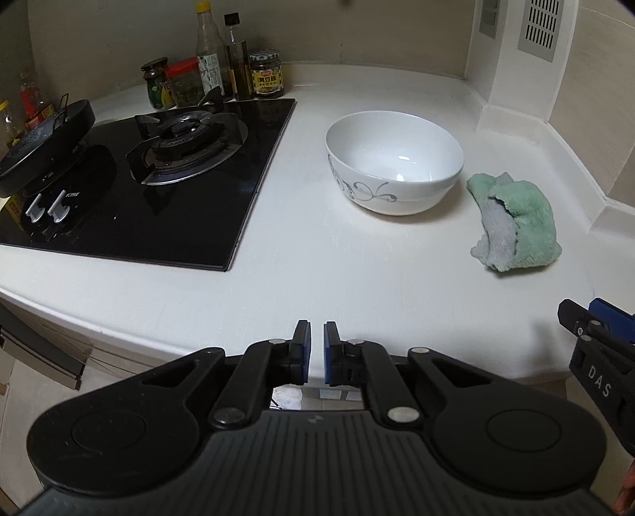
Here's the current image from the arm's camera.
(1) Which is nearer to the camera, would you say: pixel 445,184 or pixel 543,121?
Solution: Pixel 445,184
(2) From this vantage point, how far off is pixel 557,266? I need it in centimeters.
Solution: 27.5 centimeters
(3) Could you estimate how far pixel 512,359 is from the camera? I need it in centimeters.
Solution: 21.9 centimeters
